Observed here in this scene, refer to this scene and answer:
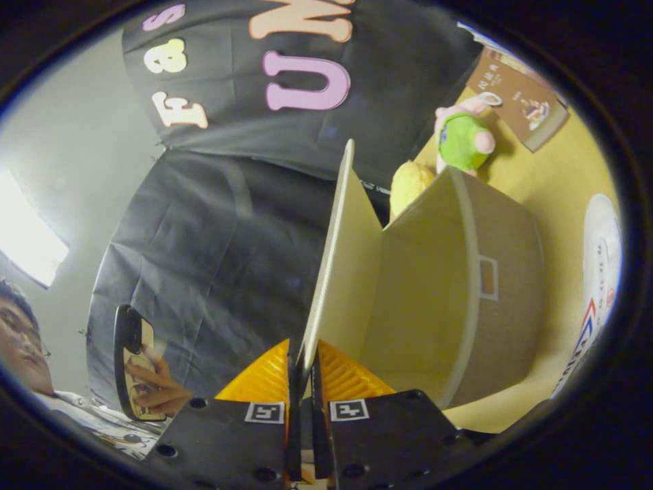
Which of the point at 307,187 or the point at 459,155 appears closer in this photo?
the point at 459,155

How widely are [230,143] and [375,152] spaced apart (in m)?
0.720

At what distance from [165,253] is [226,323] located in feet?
1.518

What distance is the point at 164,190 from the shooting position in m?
0.932

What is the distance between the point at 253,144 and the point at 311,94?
45.1 centimetres

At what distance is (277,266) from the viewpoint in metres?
0.862

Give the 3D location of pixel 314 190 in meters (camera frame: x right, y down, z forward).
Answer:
(-0.052, -0.294, 1.017)

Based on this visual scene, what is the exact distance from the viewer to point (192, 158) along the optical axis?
102.8 cm

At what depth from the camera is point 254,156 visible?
1.042 m

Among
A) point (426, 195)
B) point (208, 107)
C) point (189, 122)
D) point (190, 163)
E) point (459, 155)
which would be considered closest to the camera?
point (426, 195)

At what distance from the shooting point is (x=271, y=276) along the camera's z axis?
843 millimetres

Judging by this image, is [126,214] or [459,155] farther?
[126,214]

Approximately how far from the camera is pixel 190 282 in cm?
78.3

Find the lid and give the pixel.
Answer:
[341,271]

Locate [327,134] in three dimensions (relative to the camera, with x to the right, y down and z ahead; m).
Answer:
(0.016, -0.518, 0.811)

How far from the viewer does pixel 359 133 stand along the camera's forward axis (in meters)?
0.766

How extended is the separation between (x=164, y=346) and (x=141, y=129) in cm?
146.8

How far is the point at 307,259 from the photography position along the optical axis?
0.889 metres
